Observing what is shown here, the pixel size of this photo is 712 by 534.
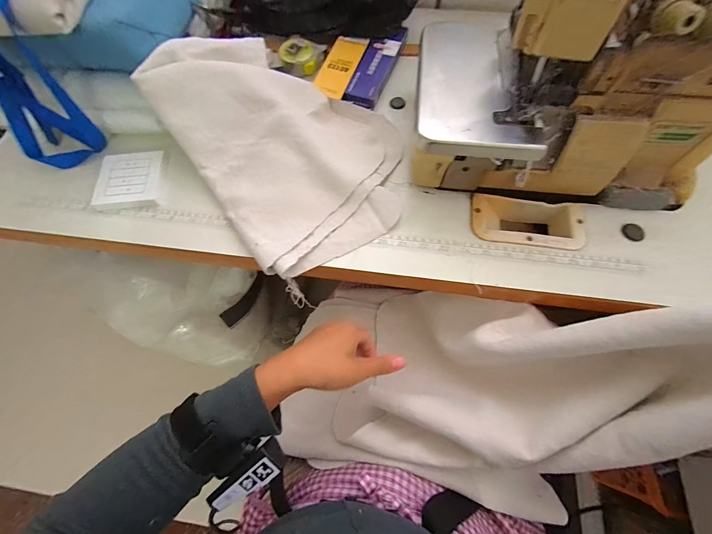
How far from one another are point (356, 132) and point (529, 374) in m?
0.376

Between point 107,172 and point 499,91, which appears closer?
point 499,91

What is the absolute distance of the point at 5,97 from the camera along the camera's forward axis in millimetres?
400

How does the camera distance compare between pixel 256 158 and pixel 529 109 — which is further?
pixel 256 158

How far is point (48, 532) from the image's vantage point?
8.44 inches

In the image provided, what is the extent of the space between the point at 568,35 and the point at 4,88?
25.52 inches

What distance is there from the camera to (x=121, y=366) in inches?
65.05

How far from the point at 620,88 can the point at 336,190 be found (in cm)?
30.7

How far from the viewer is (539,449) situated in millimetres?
293

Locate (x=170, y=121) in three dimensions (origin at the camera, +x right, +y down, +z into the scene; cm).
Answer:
(-23.7, -18.6, 38.9)

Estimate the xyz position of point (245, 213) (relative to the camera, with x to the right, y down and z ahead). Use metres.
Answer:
(-0.139, -0.067, 0.381)

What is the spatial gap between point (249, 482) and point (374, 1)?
658 mm

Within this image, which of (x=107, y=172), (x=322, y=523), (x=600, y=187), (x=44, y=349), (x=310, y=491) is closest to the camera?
(x=322, y=523)

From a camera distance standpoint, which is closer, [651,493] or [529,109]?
[529,109]

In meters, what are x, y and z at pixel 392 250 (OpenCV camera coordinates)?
(0.046, -0.021, 0.383)

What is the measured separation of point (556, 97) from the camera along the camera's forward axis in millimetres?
315

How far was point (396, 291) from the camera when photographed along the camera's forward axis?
19.81 inches

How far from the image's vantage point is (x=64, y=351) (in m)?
1.482

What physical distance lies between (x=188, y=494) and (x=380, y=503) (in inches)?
7.27

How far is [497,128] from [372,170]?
160mm

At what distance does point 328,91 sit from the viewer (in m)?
0.460

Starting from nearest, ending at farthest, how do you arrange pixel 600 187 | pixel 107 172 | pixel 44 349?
pixel 600 187
pixel 107 172
pixel 44 349

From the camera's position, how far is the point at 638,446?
25.0 cm
